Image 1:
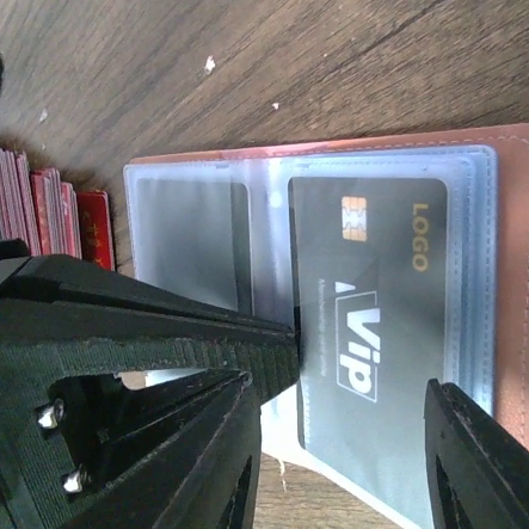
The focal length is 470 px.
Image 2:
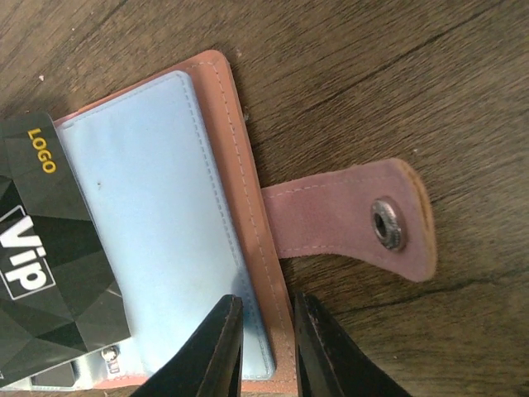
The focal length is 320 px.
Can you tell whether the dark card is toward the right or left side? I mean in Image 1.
right
